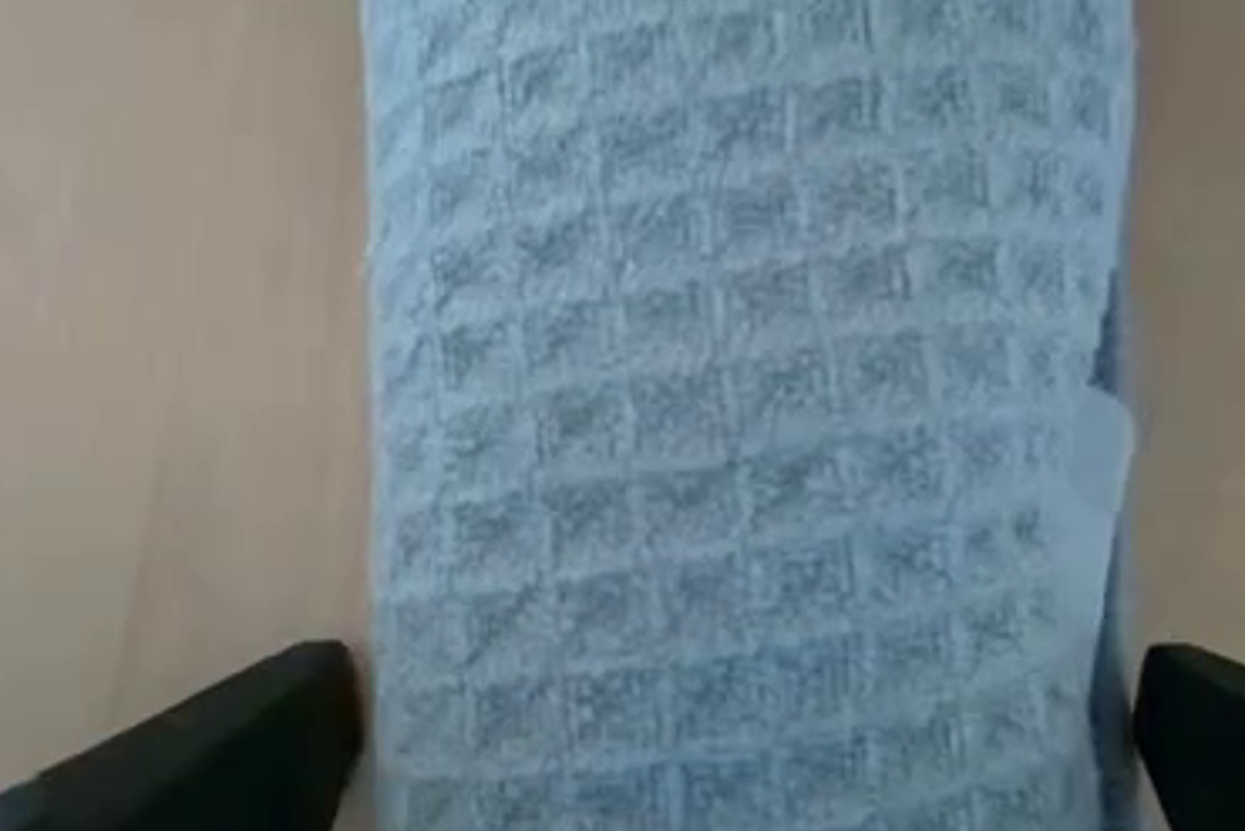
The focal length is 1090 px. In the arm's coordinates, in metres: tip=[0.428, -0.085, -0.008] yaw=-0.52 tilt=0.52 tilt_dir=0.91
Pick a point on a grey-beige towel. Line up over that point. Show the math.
Grey-beige towel: at (738, 526)
Where the gripper would land: (719, 706)
Error right in the picture ≈ -0.002 m
Error up in the picture ≈ 0.015 m
Picture right, in the arm's axes = (cos(yaw), sin(yaw)) = (cos(-0.52), sin(-0.52)) = (0.868, -0.497)
Picture up, in the arm's axes = (-sin(yaw), cos(yaw)) = (0.497, 0.868)
Move = error right × picture right + error up × picture up = -0.002 × (0.868, -0.497) + 0.015 × (0.497, 0.868) = (0.006, 0.014) m
Goal = tip + move = (0.428, -0.085) + (0.006, 0.014) = (0.434, -0.071) m
Length of the move = √(0.006² + 0.014²) = 0.015 m
Already lined up (within 0.02 m)? 0.015 < 0.02, so yes
